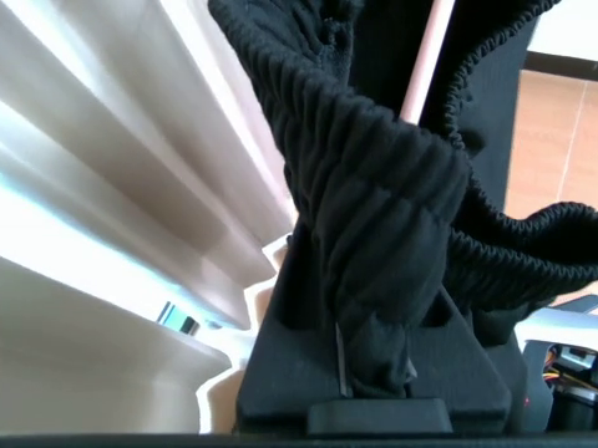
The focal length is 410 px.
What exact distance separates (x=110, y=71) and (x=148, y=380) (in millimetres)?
752

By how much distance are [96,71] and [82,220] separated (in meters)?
0.256

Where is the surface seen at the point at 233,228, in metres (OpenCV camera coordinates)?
(-0.181, 0.012, 1.149)

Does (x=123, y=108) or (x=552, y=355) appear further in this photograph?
(x=552, y=355)

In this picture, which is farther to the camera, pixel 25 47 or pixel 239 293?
pixel 239 293

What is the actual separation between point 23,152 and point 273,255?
86.7cm

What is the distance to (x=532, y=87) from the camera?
1.493 metres

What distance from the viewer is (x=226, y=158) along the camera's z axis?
39.96 inches

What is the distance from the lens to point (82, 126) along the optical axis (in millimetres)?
697

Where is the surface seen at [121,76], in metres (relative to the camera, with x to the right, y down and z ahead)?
(-0.313, -0.262, 0.732)

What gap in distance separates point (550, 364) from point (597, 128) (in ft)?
2.996

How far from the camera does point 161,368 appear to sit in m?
1.087

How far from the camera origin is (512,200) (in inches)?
51.45

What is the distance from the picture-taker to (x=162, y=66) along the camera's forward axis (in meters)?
0.766

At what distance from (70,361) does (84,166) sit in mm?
401

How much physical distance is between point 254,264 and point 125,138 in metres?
0.625

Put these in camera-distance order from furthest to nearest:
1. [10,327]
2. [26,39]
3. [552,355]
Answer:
[552,355] > [10,327] > [26,39]

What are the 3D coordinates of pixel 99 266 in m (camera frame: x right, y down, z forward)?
(-0.398, 0.086, 0.829)

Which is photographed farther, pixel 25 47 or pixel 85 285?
pixel 85 285

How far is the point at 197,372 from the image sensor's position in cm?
122.1

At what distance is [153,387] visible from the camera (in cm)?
108.1

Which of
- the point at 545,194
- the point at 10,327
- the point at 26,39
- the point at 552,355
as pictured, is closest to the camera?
the point at 26,39

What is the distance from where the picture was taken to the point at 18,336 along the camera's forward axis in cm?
72.3
